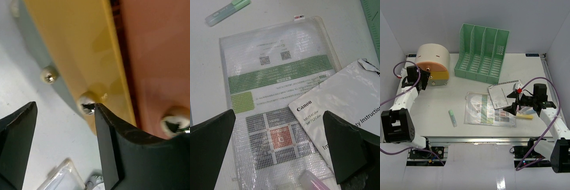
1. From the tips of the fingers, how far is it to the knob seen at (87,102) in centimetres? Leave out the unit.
2.0
